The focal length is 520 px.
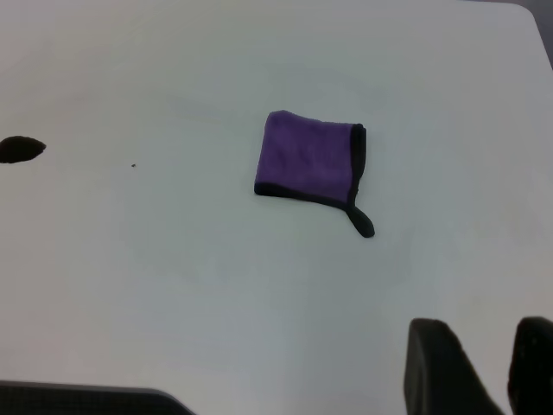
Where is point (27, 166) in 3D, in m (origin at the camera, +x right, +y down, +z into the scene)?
(-0.271, -0.051, 0.588)

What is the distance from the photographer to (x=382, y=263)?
0.525m

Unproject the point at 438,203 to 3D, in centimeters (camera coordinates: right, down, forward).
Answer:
(17.9, -0.9, 56.8)

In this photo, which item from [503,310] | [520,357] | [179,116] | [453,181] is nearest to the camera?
[520,357]

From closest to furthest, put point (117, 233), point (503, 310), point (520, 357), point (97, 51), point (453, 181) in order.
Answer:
1. point (520, 357)
2. point (503, 310)
3. point (117, 233)
4. point (453, 181)
5. point (97, 51)

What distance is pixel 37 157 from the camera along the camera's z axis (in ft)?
1.954

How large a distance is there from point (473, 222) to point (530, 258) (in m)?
0.064

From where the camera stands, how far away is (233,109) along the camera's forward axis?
64.4 cm

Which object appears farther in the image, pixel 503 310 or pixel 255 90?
pixel 255 90

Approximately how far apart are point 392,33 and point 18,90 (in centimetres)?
49.4

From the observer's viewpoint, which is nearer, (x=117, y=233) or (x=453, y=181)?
(x=117, y=233)

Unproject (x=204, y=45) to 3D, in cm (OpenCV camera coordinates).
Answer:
(-9.1, -22.4, 70.9)

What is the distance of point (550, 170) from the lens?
59.7cm

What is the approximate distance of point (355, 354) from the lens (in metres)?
0.472

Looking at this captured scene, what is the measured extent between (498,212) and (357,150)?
0.534 feet

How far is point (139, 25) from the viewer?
729 millimetres

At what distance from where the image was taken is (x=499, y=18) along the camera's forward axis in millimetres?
751

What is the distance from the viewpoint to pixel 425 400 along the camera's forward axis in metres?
0.090

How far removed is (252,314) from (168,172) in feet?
0.639

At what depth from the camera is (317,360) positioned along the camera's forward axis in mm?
469

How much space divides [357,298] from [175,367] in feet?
0.586

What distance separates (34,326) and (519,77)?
63.5cm

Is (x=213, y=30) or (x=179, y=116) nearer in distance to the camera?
(x=179, y=116)
